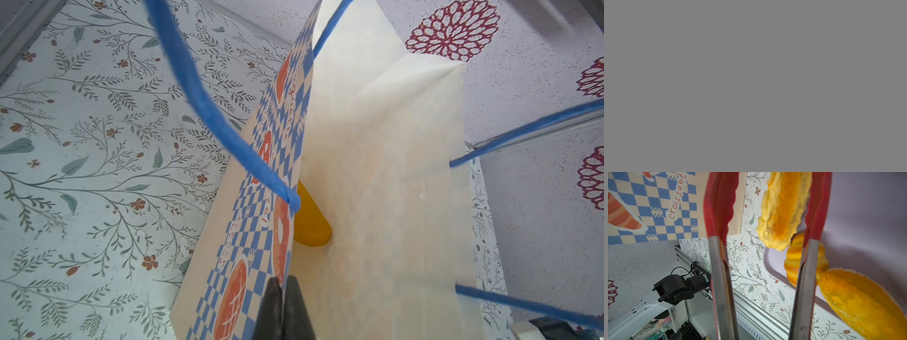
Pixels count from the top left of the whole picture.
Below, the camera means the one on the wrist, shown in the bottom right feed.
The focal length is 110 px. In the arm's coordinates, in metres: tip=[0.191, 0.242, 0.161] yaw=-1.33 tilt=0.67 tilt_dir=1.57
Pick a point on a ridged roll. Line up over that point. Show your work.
Ridged roll: at (783, 206)
Going straight down, the gripper lands at: (810, 275)
Gap right in the image ≈ -0.038 m
Gap up in the image ≈ 0.107 m
Image right, in the arm's axes = (cos(yaw), sin(yaw)) = (cos(-1.33), sin(-1.33)) = (0.238, -0.971)
Image up, in the arm's axes = (-sin(yaw), cos(yaw)) = (0.971, 0.238)
Move = gap right × image right + gap up × image up = -0.038 × (0.238, -0.971) + 0.107 × (0.971, 0.238) = (0.095, 0.062) m
New position = tip + move = (0.191, 0.242) + (0.095, 0.062) = (0.286, 0.304) m
Distance to move = √(0.095² + 0.062²) = 0.113 m
Lined up to begin with (within 0.02 m)? 0.113 ≥ 0.02, so no
